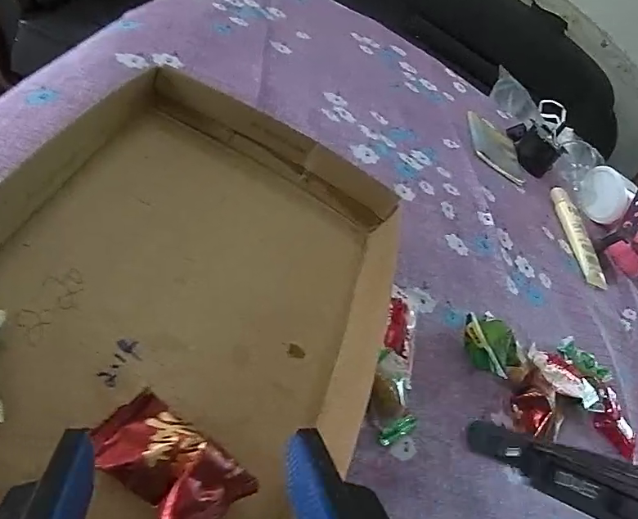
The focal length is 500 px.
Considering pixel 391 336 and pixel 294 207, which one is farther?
pixel 294 207

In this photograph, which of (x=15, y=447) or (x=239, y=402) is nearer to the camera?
(x=15, y=447)

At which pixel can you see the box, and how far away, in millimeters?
(357,301), 318 millimeters

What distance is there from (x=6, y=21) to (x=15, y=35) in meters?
0.047

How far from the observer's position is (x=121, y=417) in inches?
7.24

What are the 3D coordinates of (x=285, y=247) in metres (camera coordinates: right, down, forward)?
(-0.022, -0.008, 0.322)

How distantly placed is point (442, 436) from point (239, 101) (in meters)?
0.258

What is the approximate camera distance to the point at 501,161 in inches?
23.95

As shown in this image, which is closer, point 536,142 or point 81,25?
point 536,142

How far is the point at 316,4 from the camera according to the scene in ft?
2.186

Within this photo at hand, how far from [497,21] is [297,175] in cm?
139.8

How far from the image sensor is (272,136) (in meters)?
0.348

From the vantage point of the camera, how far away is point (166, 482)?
0.174 m

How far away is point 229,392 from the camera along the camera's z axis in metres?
0.239

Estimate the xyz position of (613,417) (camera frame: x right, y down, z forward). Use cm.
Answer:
(28.4, 13.0, 39.5)

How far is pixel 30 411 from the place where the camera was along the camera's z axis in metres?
0.180

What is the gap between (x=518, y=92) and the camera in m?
1.286

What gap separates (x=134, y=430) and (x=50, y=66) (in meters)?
0.297
